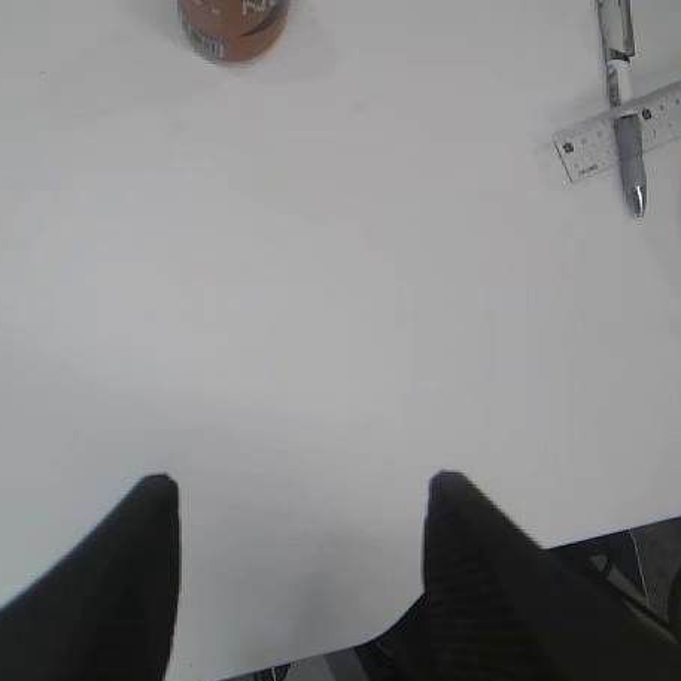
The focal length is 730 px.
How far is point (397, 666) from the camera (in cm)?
75.6
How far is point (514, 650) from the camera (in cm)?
7.8
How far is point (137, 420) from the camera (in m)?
0.379
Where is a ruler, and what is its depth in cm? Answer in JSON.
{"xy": [666, 111], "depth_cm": 41.7}
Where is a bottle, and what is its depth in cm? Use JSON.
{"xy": [230, 30], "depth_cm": 35.9}
